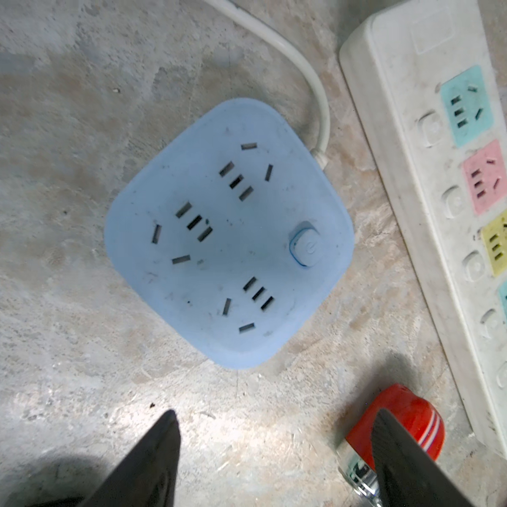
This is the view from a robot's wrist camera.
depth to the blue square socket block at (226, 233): 4.9 in
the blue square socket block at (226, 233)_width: 3.8 in
